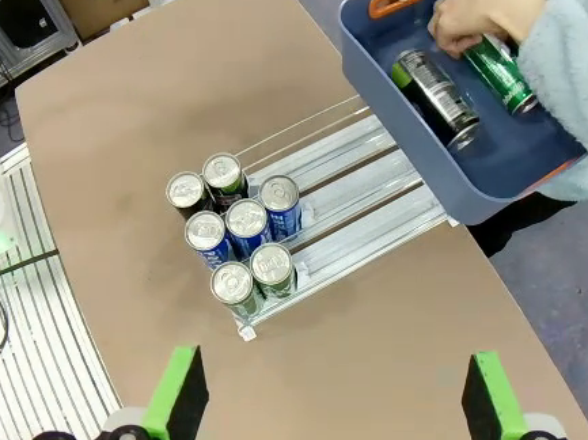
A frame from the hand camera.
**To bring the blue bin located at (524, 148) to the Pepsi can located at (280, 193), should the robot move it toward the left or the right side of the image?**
Left.

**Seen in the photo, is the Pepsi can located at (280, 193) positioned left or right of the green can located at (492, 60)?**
Left.

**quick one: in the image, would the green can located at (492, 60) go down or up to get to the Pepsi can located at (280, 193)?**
Down.

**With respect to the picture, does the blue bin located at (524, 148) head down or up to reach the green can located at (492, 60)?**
Up.

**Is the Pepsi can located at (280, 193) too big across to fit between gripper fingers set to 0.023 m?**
Yes.

